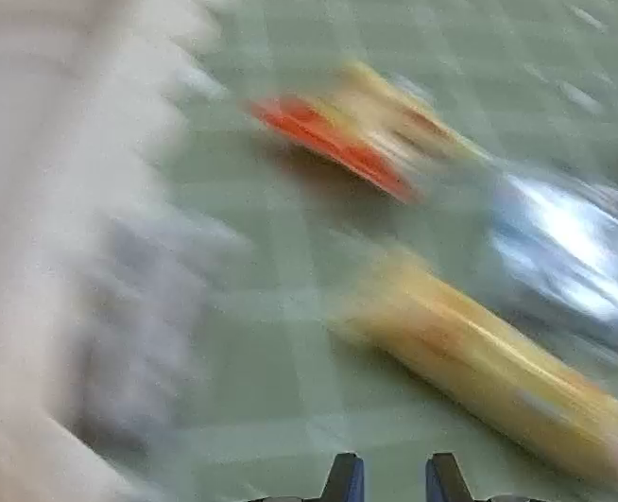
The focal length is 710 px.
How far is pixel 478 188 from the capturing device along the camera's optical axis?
295 mm

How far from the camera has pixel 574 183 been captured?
1.011 feet

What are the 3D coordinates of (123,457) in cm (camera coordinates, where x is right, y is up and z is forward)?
(-5.6, -5.9, 19.7)

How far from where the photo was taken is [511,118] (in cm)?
33.3

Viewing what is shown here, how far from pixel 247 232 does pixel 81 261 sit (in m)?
0.062

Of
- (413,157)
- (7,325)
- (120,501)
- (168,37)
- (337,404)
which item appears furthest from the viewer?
(168,37)

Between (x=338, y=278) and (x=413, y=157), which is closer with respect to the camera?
(x=338, y=278)

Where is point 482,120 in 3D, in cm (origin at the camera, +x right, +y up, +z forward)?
(8.2, 6.3, 32.8)

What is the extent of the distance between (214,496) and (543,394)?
0.105 m

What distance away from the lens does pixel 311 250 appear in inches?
10.19

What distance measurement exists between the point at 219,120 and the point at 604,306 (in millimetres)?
174

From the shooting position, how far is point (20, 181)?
26.5cm

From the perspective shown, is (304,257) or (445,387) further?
(304,257)

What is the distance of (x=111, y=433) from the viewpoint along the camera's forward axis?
7.90 inches

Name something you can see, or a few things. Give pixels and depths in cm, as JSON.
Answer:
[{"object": "yellow packet", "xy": [491, 356], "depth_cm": 21.5}]

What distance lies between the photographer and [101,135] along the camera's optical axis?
10.42 inches

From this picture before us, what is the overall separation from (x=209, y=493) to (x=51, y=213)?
10.7cm

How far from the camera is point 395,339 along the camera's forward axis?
22.5cm
